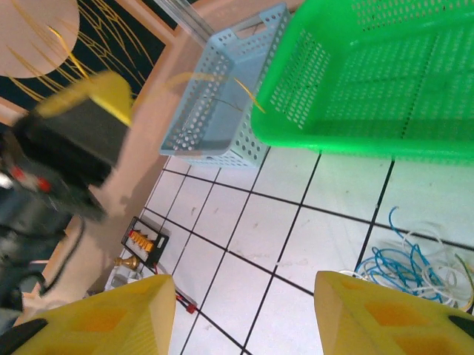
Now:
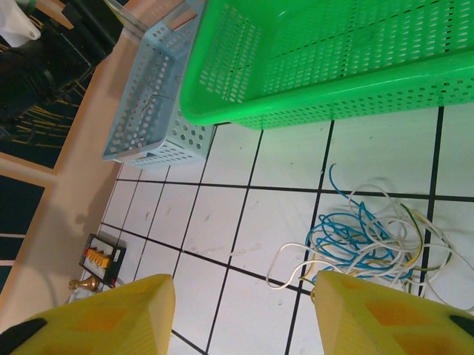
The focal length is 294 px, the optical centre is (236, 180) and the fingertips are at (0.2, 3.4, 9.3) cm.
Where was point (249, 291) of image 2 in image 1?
[293, 301]
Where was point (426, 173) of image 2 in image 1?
out of view
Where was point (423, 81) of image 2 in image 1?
out of view
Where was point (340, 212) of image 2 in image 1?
[392, 248]
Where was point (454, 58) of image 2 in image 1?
out of view
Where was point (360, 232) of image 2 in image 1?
[409, 270]
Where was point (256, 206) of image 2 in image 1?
[307, 224]
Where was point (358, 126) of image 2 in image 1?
[418, 170]
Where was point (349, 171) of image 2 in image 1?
[405, 211]
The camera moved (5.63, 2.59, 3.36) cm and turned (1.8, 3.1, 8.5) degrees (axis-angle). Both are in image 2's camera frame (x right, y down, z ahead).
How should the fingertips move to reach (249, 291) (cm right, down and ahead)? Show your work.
In image 1: (293, 301)
Lens distortion: small
With the camera's turn undone = (293, 301) rotated by (-1.8, -3.1, -8.5) degrees = (295, 302)
Disparity in x = 295 - 249 = 46 px
Pixels from centre = 295 - 236 = 59 px
Depth = (focal length * move right - pixels from centre * move ahead) / disparity = (294 * 5.63 - 59 * 3.36) / 46 = (1655.22 - 198.24) / 46 = 1456.98 / 46 = 31.7 cm
Right of the camera = (x - centre x) * depth / focal length = (249 - 236) * 31.7 / 294 = 1.4 cm
Down from the camera = (y - centre y) * depth / focal length = (291 - 180) * 31.7 / 294 = 12.0 cm
Offset = (right, down, depth) - fingertips = (1.4, 12.0, 31.7) - (0.2, 3.4, 9.3) = (1.2, 8.6, 22.4) cm
Is that point where the fingertips would close? no
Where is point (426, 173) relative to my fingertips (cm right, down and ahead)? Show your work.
In image 1: out of view, so can't triangulate
Estimated depth: about 23.9 cm
Right of the camera: about 15.6 cm
Down from the camera: about -0.6 cm
Offset = (right, down, depth) - fingertips = (15.6, -0.6, 23.9) - (0.2, 3.4, 9.3) = (15.4, -4.0, 14.6) cm
Is that point where the fingertips would close? no
